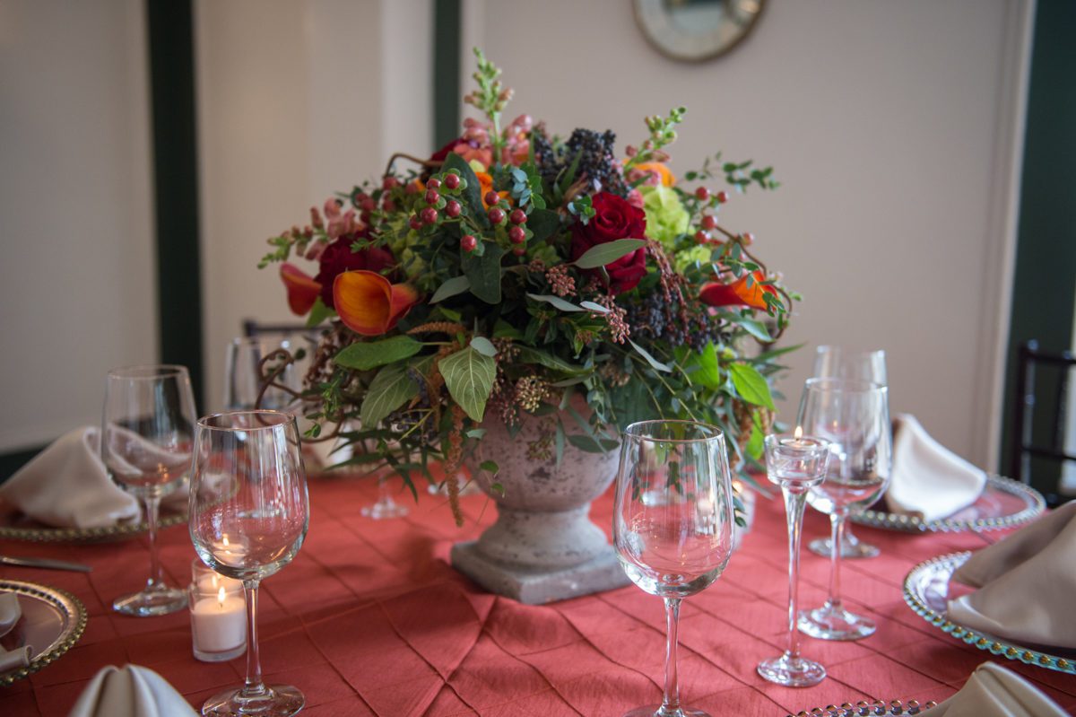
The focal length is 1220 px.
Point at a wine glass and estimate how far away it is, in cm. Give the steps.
Pixel: (846, 479)
Edges: (835, 639), (850, 380)
Size in pixels = sqrt((850 - 835)**2 + (639 - 380)**2) = 259 px
True size ~ 22.3 cm
Depth = focal length * true size / size in pixels = 1220 * 22.3 / 259 = 105.0 cm
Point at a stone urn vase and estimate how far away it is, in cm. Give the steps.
Pixel: (539, 520)
Edges: (524, 424), (554, 599)
Size in pixels = sqrt((554 - 524)**2 + (599 - 424)**2) = 178 px
True size ~ 16.5 cm
Depth = focal length * true size / size in pixels = 1220 * 16.5 / 178 = 113.1 cm
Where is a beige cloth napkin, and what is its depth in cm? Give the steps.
Pixel: (929, 475)
Edges: (893, 421), (959, 510)
Size in pixels = sqrt((959 - 893)**2 + (510 - 421)**2) = 111 px
True size ~ 12.1 cm
Depth = focal length * true size / size in pixels = 1220 * 12.1 / 111 = 133.0 cm
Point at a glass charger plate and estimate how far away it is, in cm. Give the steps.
Pixel: (972, 518)
Edges: (855, 522), (1045, 501)
Size in pixels = sqrt((1045 - 855)**2 + (522 - 501)**2) = 191 px
True size ~ 20.0 cm
Depth = focal length * true size / size in pixels = 1220 * 20.0 / 191 = 127.7 cm
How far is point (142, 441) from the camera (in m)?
1.10
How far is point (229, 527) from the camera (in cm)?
89.2
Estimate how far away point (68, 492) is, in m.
1.25
